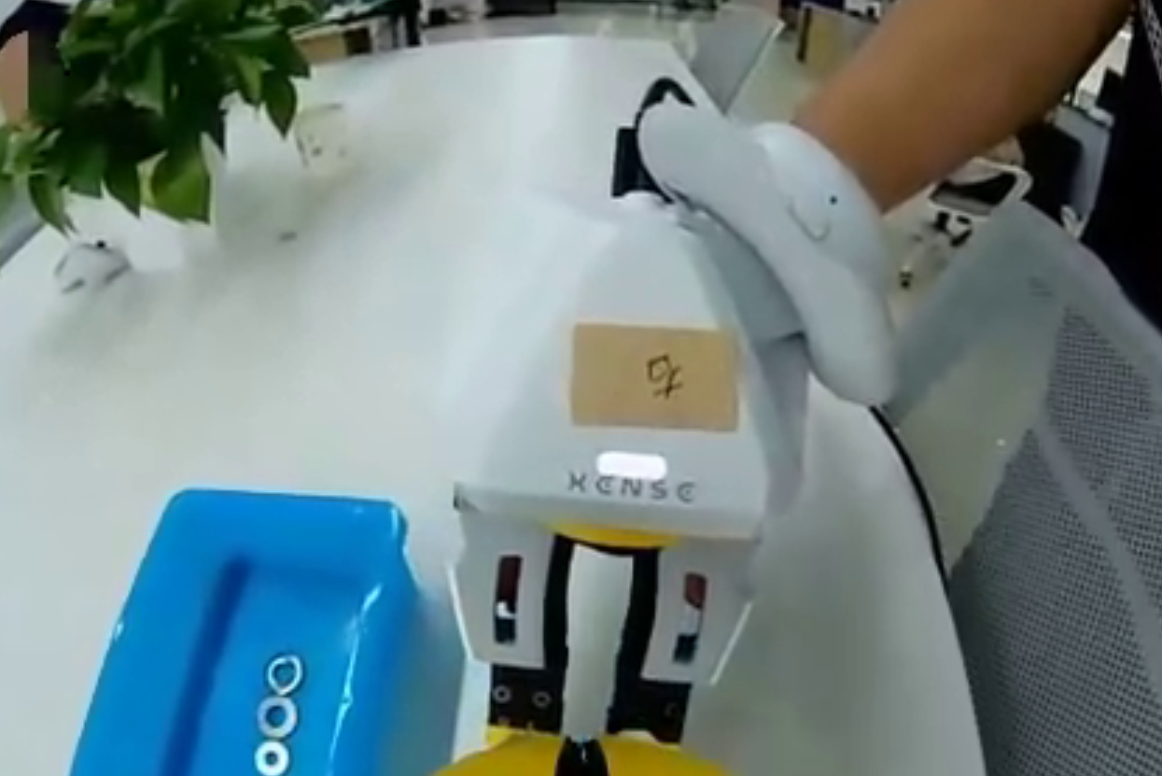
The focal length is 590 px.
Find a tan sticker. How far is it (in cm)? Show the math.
Pixel: (637, 376)
Endpoints: (571, 374), (737, 380)
Apparent size = √((737 − 571)² + (380 − 374)²) = 166 px
Physical size ≈ 2.5 cm
Distance = focal length × physical size ÷ apparent size = 590 × 2.5 ÷ 166 = 8.9 cm
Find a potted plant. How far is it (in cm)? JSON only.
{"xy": [189, 40], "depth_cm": 29.4}
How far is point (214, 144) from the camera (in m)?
0.373
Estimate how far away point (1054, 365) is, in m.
0.246
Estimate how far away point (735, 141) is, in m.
0.083
